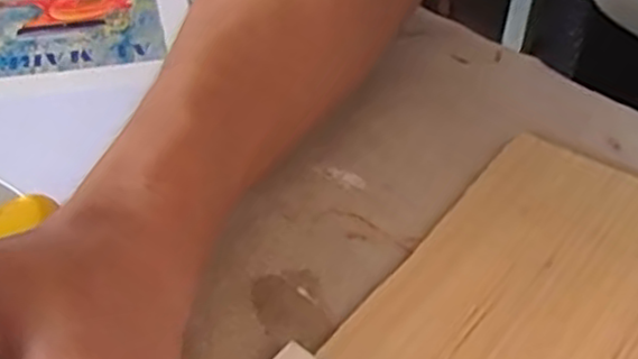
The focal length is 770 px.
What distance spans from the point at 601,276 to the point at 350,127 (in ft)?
0.322

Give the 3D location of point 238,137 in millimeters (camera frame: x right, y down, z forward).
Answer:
(-24, -12, 221)

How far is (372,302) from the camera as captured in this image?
23.0cm

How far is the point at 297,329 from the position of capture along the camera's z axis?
225mm

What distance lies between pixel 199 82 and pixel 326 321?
77 millimetres

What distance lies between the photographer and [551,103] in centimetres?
30.9

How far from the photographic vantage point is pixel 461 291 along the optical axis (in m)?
0.236

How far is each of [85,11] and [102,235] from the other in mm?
209

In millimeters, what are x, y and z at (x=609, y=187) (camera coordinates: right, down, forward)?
(91, 1, 273)

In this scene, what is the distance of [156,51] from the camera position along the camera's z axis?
321mm

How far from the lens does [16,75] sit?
303mm

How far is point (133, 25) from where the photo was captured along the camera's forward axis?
13.24 inches

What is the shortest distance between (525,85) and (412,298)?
0.123 metres

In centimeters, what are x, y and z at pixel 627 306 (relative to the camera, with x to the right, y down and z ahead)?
(8.2, 3.4, 23.6)

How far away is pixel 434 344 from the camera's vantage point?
22.2 centimetres

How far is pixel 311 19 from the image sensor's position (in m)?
0.252
